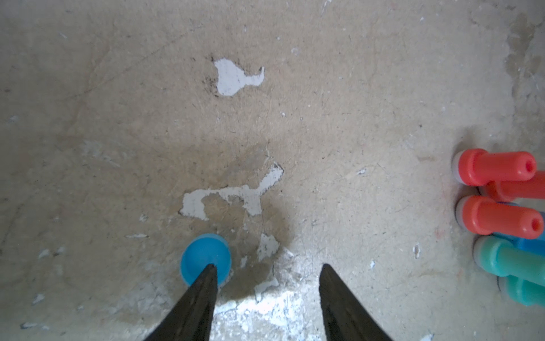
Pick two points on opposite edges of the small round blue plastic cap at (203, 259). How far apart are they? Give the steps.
Real size ≈ 2.5 cm
Edges: (181, 259), (231, 260)
Size in pixels = √((231 − 181)² + (260 − 259)²) = 50 px
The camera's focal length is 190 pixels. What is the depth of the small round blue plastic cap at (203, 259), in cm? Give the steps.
Distance from the camera = focal length × real size / size in pixels = 190 × 2.5 / 50 = 9.5 cm
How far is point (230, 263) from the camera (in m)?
0.10
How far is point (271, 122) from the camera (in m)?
0.12
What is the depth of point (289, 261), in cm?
11.9
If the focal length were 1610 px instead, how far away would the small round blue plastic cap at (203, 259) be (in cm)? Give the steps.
Distance from the camera = focal length × real size / size in pixels = 1610 × 2.5 / 50 = 80.5 cm
